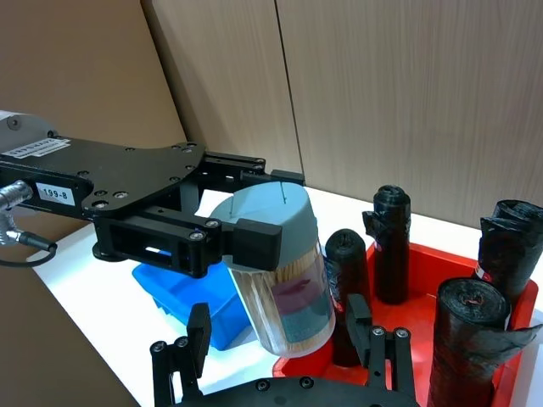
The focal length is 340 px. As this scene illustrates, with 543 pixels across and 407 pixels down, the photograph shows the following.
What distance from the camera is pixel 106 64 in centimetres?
76.2

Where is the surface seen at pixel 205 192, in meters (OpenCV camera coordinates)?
(-0.159, -0.027, 0.828)

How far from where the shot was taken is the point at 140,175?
0.16 meters

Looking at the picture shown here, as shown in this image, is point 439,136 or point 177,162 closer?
point 177,162

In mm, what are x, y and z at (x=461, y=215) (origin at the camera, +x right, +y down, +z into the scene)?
(313, 20, 544)

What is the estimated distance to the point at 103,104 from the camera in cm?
77.9

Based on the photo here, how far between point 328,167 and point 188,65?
1.424ft

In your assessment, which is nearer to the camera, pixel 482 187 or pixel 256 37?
pixel 482 187

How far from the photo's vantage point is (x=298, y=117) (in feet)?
2.21

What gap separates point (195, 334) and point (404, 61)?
48.5cm

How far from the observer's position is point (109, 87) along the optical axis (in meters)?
0.78

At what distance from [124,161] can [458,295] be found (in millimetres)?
240

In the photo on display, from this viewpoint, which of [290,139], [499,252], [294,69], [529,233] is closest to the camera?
[529,233]

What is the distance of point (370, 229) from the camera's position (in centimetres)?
39.2

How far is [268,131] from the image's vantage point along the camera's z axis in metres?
0.75

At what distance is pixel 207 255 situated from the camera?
0.421ft

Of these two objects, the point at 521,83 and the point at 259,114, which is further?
the point at 259,114

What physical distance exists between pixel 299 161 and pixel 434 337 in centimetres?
51.3

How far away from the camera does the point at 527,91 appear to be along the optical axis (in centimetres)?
40.2

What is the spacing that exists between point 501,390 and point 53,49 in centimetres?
89.1

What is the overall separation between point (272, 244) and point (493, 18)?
43.7 cm

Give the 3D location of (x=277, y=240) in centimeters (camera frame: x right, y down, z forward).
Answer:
(0.3, 1.4, 13.0)

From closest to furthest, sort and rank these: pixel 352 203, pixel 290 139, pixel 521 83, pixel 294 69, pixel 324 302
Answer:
pixel 324 302, pixel 521 83, pixel 294 69, pixel 352 203, pixel 290 139
